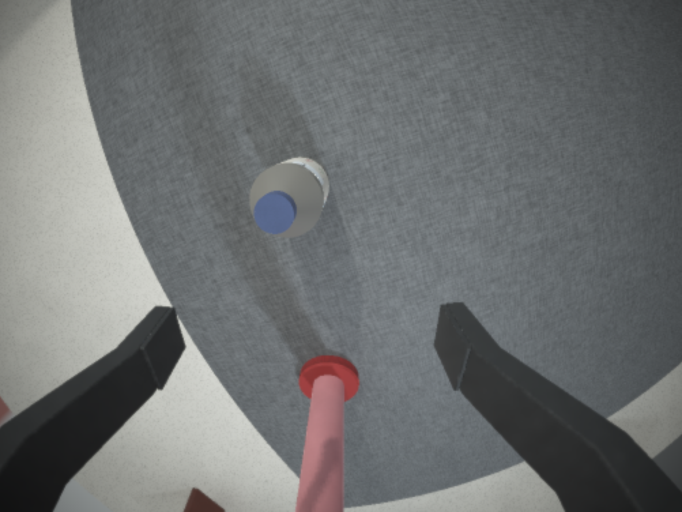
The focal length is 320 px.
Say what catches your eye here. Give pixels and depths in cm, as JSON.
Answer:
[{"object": "bottle", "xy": [298, 188], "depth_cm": 24.1}]

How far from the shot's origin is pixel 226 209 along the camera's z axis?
370mm

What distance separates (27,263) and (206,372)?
123.2cm

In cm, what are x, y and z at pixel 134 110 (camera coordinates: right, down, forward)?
(-27.5, -18.6, 32.2)

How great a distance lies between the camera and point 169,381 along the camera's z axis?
4.404 feet

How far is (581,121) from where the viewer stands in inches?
12.31

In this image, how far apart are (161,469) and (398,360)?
7.989 ft

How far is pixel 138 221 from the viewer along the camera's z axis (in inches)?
14.90

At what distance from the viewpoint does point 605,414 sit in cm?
53.8

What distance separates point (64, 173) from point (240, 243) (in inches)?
49.86

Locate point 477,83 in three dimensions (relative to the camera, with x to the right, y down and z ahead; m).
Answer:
(0.162, -0.198, 0.307)

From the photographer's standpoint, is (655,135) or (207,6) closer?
(207,6)

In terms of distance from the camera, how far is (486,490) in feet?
5.694

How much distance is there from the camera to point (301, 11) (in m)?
0.281

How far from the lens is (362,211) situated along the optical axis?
36.8 centimetres

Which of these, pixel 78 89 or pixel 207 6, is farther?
pixel 78 89

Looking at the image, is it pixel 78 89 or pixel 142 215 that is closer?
pixel 142 215

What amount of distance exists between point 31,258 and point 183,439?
4.474ft
